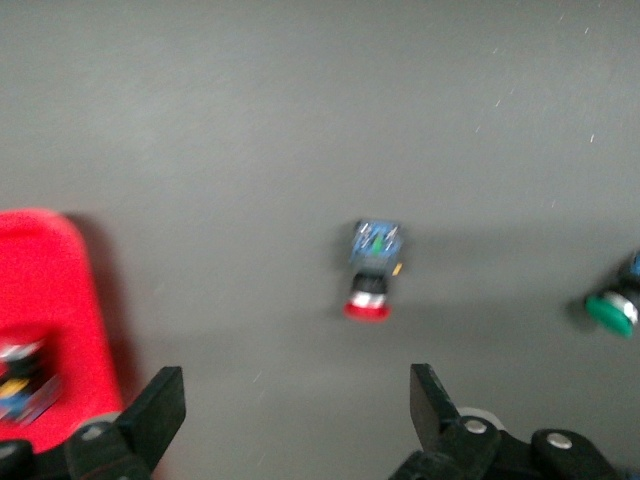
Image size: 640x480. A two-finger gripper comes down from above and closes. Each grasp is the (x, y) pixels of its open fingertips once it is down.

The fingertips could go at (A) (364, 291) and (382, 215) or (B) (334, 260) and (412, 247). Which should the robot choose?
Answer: B

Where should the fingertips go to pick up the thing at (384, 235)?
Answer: [[335, 264], [406, 268]]

